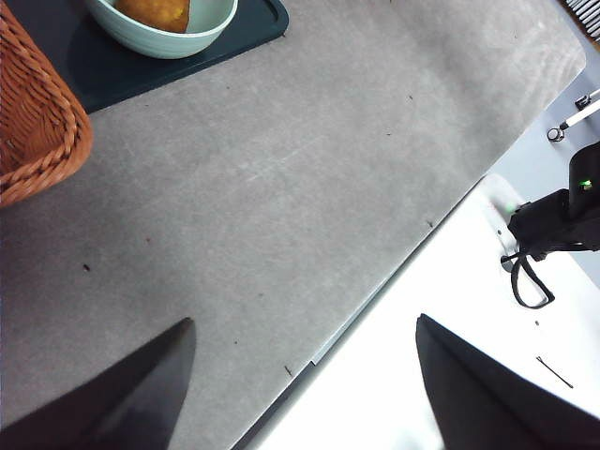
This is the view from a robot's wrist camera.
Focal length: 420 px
I need the actual distance from pixel (175, 249) to the bowl near (163, 37), not the on-screen one.
1) 0.15 m
2) 0.07 m
3) 0.11 m
1

In terms of depth, which comes first from the camera: pixel (45, 78) or the bowl near (163, 37)?
1) pixel (45, 78)
2) the bowl near (163, 37)
1

distance camera pixel (175, 249)
1) 0.31 m
2) 0.64 m
1

Range to pixel (559, 65)?
1) 1.35 m
2) 0.73 m
2

How far away does pixel (270, 434) sit from the point where this was shot?
1) 0.15 m
2) 0.30 m
2

What's the distance from my viewpoint to pixel (97, 281)?
1) 0.28 m
2) 0.16 m
1

